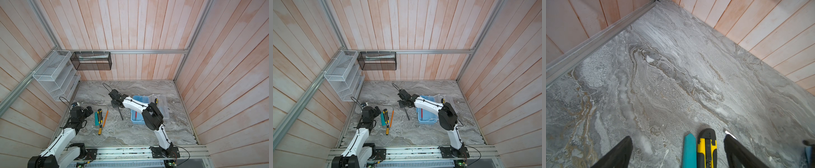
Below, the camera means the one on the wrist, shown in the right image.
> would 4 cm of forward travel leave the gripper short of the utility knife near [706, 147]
yes
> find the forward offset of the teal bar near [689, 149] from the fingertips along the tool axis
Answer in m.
approx. 0.049 m
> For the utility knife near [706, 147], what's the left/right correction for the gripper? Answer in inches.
2.3 in right
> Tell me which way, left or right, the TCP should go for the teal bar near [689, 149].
right
